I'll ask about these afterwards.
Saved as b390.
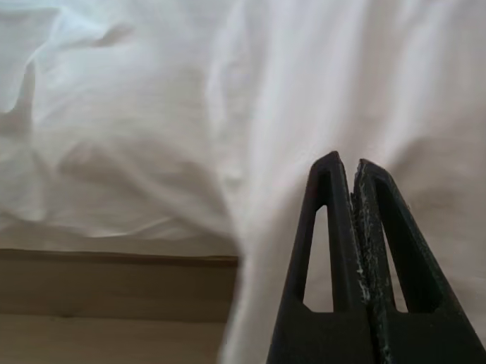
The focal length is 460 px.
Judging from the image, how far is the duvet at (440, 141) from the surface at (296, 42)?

15.8 cm

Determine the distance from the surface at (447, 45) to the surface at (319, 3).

12.4 cm

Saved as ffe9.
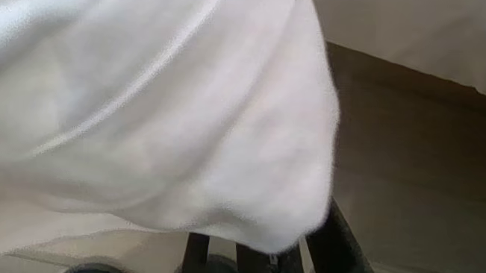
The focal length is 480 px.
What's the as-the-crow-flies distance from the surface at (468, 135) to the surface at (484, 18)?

58.0 cm

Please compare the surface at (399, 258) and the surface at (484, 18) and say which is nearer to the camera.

the surface at (484, 18)

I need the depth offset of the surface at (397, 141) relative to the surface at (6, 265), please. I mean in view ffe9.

14.6 cm

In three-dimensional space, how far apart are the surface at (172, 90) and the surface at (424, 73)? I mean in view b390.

24.8 cm

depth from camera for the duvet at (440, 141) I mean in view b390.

33.1 cm

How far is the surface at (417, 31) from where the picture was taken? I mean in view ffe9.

27.8 cm

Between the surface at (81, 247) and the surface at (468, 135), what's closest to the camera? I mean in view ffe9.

the surface at (81, 247)

